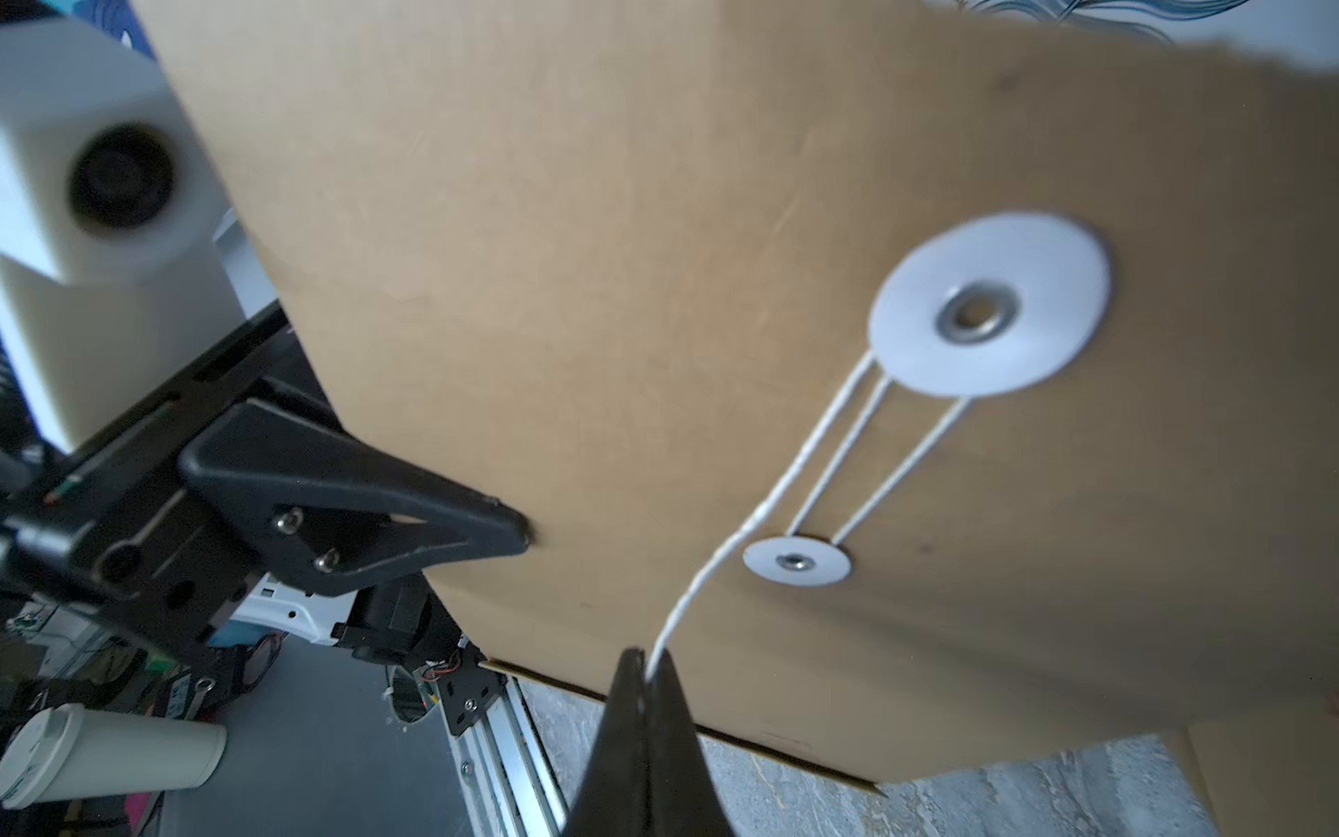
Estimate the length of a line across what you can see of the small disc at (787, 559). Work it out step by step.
Actual span ≈ 2.4 cm
Opposite edges: (743, 553), (851, 568)
Apparent span = √((851 - 743)² + (568 - 553)²) = 109 px
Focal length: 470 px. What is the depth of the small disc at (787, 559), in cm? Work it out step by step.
Distance from the camera = focal length × actual span / apparent span = 470 × 2.4 / 109 = 10.3 cm
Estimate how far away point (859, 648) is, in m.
0.13
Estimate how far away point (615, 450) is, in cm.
9.7
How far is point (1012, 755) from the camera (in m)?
0.17
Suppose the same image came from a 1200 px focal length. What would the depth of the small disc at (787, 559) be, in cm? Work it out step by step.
Distance from the camera = focal length × actual span / apparent span = 1200 × 2.4 / 109 = 26.4 cm
